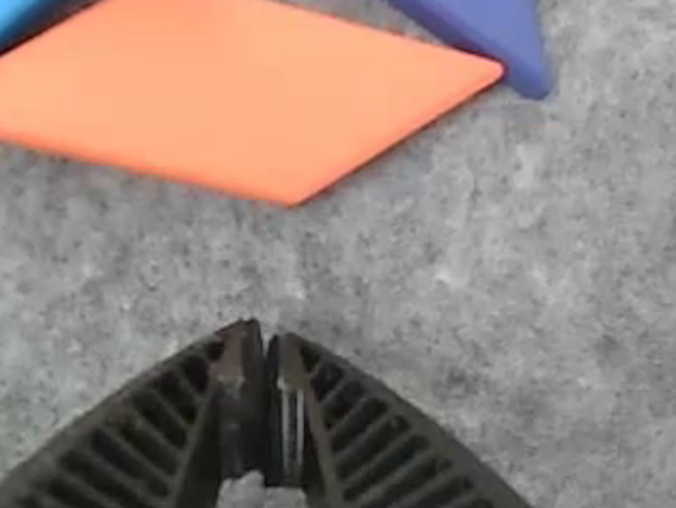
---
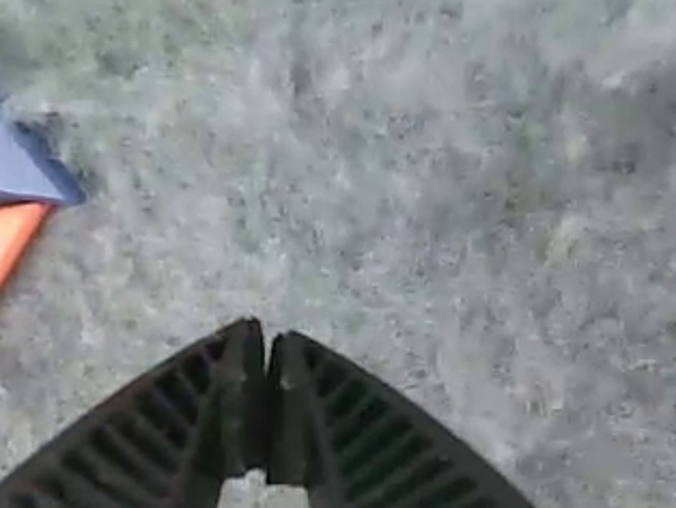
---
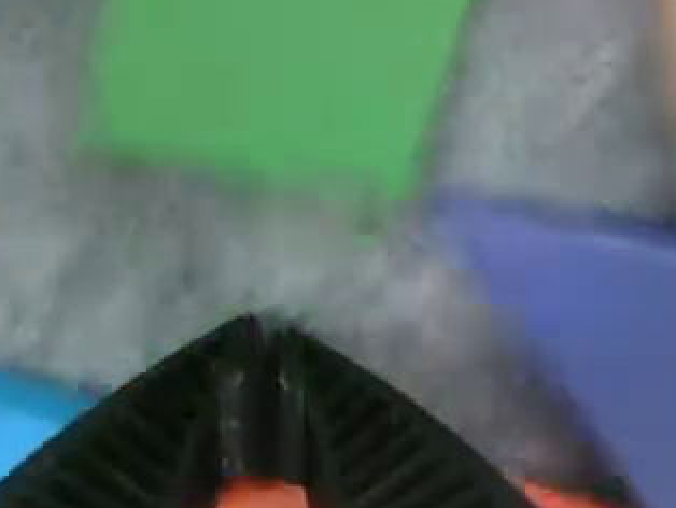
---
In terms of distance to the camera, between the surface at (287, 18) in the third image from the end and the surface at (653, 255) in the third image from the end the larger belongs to the surface at (653, 255) in the third image from the end.
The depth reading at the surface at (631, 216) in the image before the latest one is 20 cm.
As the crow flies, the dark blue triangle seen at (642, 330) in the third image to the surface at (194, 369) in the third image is 5 cm.
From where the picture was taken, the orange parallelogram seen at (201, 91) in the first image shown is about 13 cm away.
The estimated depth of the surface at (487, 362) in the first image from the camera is 14 cm.
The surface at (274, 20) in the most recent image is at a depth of 10 cm.
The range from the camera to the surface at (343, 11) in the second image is 19 cm.
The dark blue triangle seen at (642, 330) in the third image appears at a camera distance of 12 cm.
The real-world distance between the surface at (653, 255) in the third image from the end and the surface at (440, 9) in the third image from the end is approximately 5 cm.
